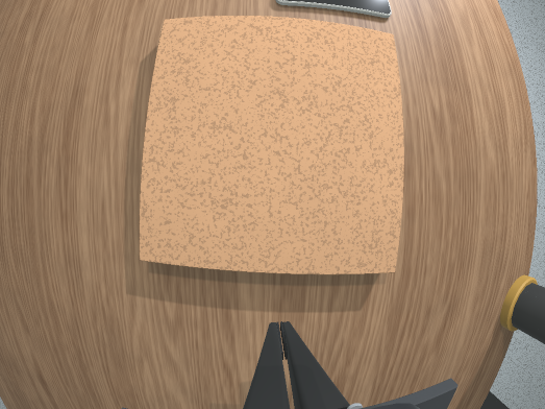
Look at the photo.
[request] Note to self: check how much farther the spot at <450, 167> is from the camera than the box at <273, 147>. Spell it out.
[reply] thirty-seven millimetres
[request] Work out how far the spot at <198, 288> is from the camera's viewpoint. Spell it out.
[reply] two hundred fifty-one millimetres
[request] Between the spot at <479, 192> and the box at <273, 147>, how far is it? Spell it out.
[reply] two hundred sixty-eight millimetres
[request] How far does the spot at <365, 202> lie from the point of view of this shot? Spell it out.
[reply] two hundred twenty-six millimetres
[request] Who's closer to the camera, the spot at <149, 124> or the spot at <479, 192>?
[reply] the spot at <149, 124>
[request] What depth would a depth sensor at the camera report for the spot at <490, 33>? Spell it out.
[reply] two hundred fifty millimetres
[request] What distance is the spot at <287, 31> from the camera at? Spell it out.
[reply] two hundred thirteen millimetres
